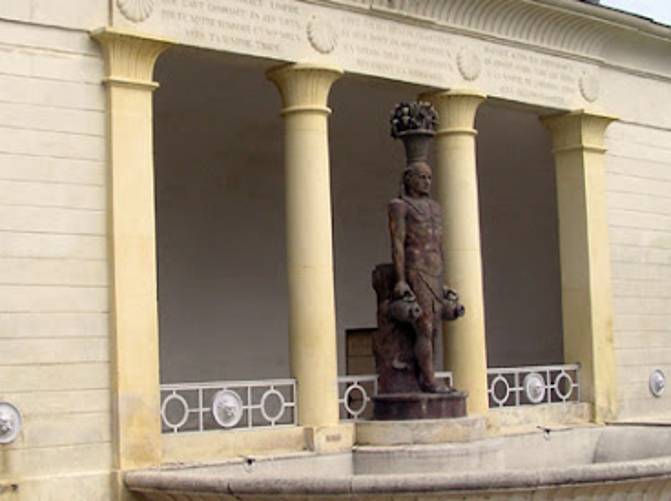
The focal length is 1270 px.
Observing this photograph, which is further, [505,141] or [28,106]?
[505,141]

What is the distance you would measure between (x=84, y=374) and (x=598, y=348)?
8203mm

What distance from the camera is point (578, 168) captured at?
17.4 m

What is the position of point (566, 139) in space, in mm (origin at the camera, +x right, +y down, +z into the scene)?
(3131, -1515, 17457)

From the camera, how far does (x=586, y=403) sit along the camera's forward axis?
17080mm

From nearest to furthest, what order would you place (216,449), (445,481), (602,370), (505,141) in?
1. (445,481)
2. (216,449)
3. (602,370)
4. (505,141)

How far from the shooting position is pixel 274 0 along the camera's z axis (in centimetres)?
1332

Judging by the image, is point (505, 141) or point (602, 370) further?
point (505, 141)

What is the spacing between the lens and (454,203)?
1559 cm

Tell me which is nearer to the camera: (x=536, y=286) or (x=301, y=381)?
(x=301, y=381)

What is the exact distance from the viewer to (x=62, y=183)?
11418mm

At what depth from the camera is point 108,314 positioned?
38.1 feet

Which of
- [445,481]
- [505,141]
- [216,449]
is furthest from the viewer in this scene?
[505,141]

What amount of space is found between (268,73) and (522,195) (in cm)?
883

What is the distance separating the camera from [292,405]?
13.5 meters

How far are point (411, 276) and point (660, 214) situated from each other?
709cm

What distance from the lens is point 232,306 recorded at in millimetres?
20179

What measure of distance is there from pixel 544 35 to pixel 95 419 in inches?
332

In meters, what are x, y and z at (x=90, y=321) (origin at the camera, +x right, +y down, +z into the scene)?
(-2.22, 0.64, 11.48)

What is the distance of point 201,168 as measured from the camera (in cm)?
1995

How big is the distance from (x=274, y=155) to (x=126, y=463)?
9846 millimetres

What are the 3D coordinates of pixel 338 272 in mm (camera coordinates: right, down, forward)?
(44, 366, 21494)

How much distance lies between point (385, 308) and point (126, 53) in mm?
3647
